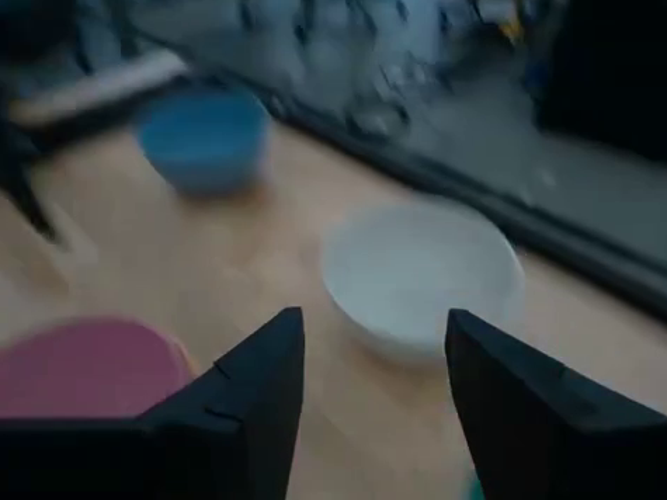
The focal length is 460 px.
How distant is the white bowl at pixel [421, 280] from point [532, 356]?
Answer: Around 13.8 inches, point to point.
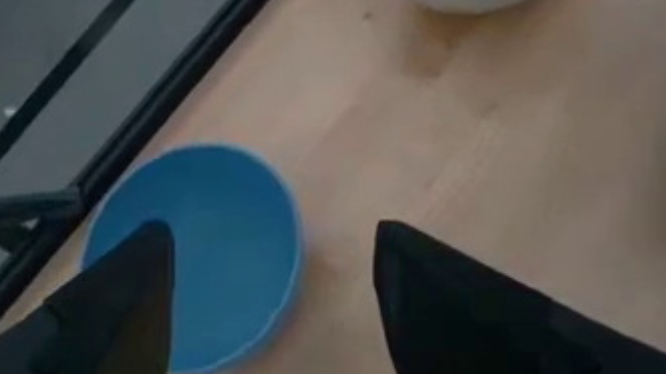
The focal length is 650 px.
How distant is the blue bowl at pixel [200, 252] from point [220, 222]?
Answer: Around 1.0 inches, point to point.
